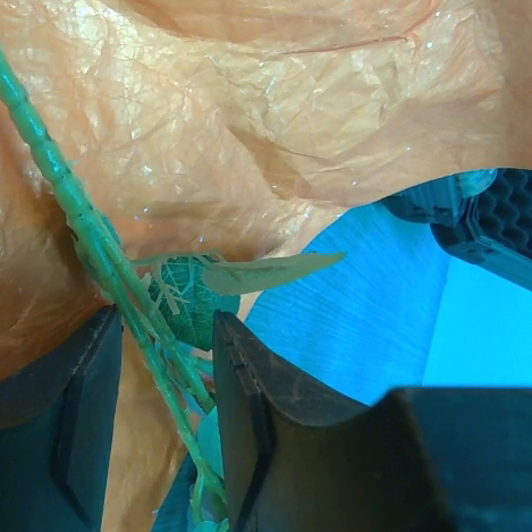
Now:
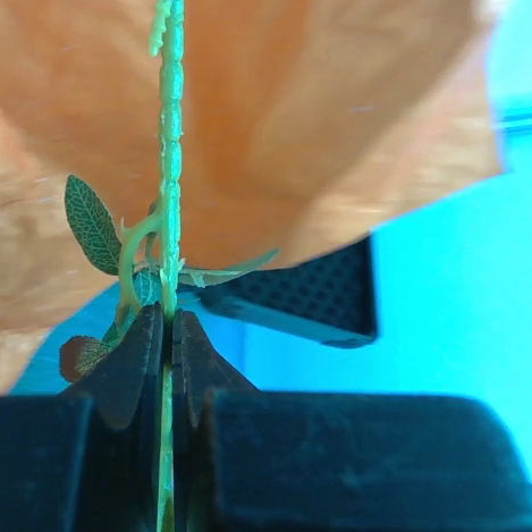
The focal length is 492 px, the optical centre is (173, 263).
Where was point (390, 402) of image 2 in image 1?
on the gripper
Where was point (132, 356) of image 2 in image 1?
on the gripper
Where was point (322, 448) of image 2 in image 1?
on the gripper
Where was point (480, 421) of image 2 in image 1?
on the gripper
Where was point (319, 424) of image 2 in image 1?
on the gripper
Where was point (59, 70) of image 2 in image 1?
out of view
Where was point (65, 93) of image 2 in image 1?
out of view
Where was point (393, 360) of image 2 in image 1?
out of view
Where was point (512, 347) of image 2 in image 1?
out of view
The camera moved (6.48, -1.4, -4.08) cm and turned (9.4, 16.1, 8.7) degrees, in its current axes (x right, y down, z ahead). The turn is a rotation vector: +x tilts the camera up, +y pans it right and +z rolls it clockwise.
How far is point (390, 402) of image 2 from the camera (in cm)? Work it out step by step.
Same point in image 1: it moves with the camera, so can't triangulate
Depth by eye ≈ 3.4 cm
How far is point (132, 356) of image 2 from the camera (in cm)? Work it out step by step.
Same point in image 1: it moves with the camera, so can't triangulate
Depth by eye ≈ 10.6 cm
